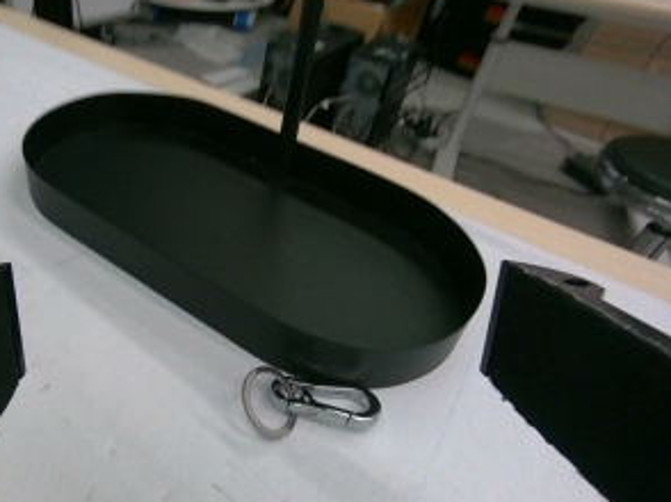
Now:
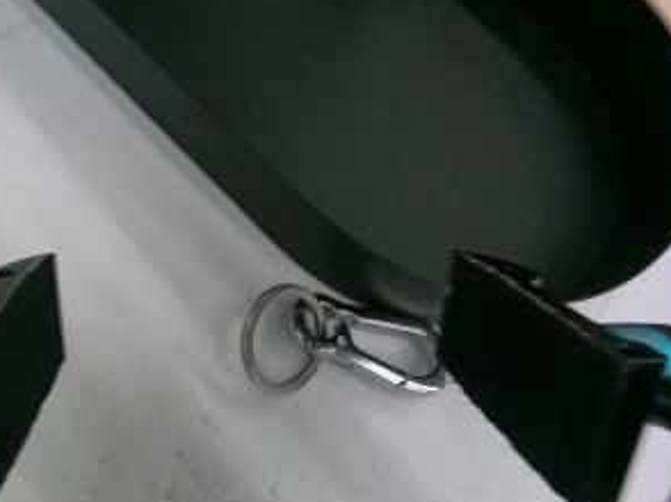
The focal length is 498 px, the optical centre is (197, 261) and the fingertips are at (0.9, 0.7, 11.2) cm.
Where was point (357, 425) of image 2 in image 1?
[331, 455]
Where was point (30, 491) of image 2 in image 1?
out of view
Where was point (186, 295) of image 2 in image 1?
[202, 390]
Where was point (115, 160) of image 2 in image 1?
[143, 320]
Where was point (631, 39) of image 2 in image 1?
[431, 220]
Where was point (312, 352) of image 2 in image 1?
[289, 409]
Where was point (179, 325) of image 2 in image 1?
[201, 407]
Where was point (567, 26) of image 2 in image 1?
[397, 219]
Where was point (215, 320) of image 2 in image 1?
[224, 402]
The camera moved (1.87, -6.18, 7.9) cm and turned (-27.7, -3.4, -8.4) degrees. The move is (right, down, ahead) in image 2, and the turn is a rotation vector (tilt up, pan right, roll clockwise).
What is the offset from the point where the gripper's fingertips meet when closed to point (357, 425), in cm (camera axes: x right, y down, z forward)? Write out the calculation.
Match in image 1: (331, 455)
Lens distortion: small
Corrected for the turn = (331, 455) rotated by (27.7, 3.4, 8.4) degrees = (342, 225)
Disparity in y = 225 - 425 = -200 px
Pixels from centre = 225 - 261 = -36 px
Depth = (focal length * move down - pixels from centre * move ahead) / disparity = (498 * (-6.18) - (-36) * 7.9) / (-200) = (-3077.64 - (-284.4)) / (-200) = -2793.24 / (-200) = 14.0 cm
Right of the camera = (x - centre x) * depth / focal length = (357 - 197) * 14.0 / 498 = 4.5 cm
Down from the camera = (y - centre y) * depth / focal length = (425 - 261) * 14.0 / 498 = 4.6 cm
From the fingertips = (right, down, depth) - fingertips = (4.5, 4.6, 14.0) - (0.9, 0.7, 11.2) = (3.6, 3.9, 2.8) cm
Between the fingers? no
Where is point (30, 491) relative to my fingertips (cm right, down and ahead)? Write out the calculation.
Match in image 1: out of view, so can't triangulate
Depth ~ 12.5 cm
Right of the camera = (x - centre x) * depth / focal length = (30 - 197) * 12.5 / 498 = -4.2 cm
Down from the camera = (y - centre y) * depth / focal length = (491 - 261) * 12.5 / 498 = 5.8 cm
From the fingertips = (right, down, depth) - fingertips = (-4.2, 5.8, 12.5) - (0.9, 0.7, 11.2) = (-5.1, 5.1, 1.3) cm
Between the fingers? no
